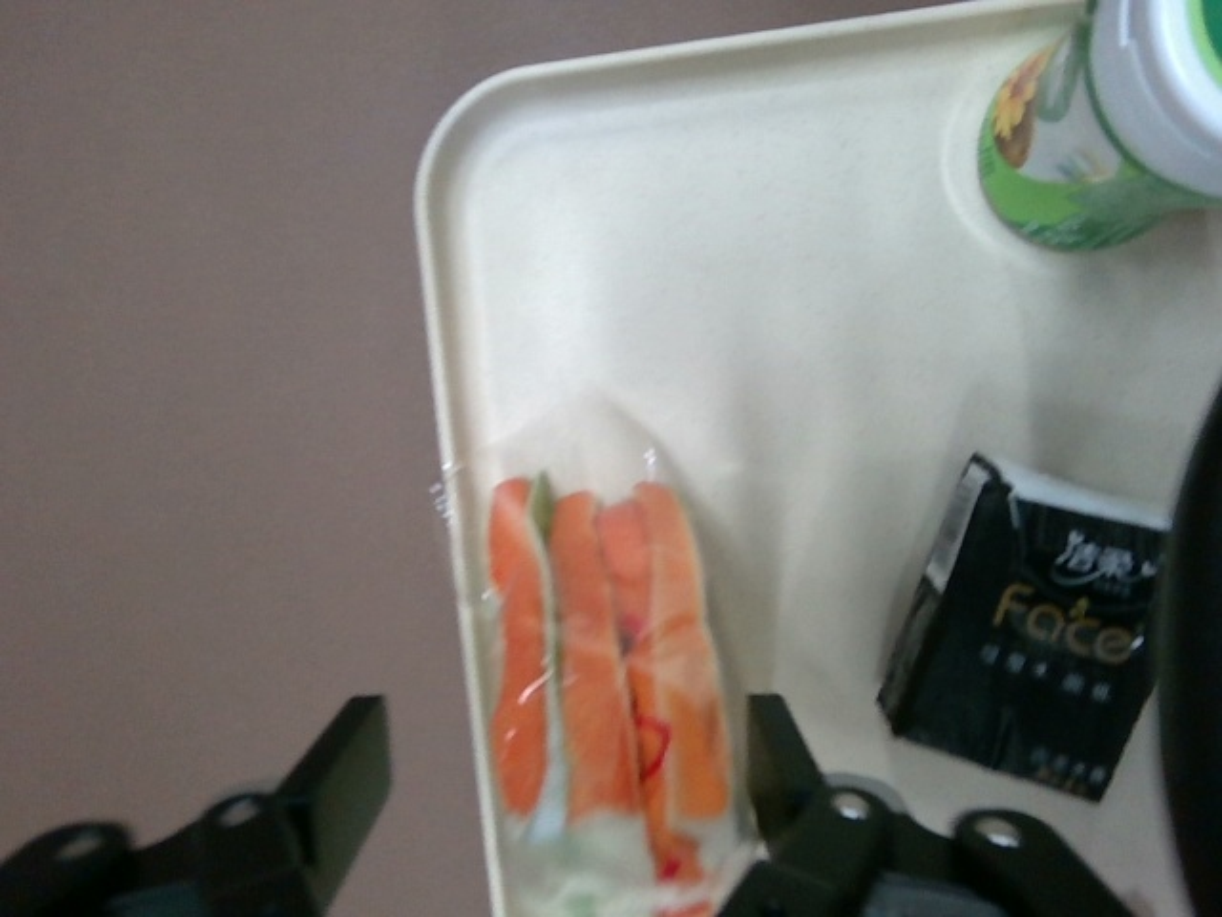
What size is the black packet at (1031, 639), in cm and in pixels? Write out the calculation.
Physical size ≈ 6.9 cm
Edges: (989, 766), (1081, 493)
Size in the image = sqrt((1081 - 989)^2 + (766 - 493)^2) = 288 px
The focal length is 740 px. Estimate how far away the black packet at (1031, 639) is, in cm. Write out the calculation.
Depth = focal length * physical size / size in the image = 740 * 6.9 / 288 = 17.7 cm
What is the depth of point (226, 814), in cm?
9.9
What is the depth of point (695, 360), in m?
0.202
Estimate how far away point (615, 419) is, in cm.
20.7
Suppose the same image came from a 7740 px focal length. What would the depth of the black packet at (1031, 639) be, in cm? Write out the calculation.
Depth = focal length * physical size / size in the image = 7740 * 6.9 / 288 = 185.4 cm
